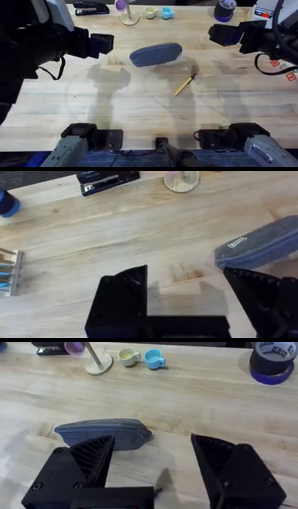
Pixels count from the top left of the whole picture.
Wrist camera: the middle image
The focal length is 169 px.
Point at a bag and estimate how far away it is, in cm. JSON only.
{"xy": [261, 244], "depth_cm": 32.7}
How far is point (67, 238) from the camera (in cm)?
48.9
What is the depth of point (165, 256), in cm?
43.7
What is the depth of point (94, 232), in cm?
48.4
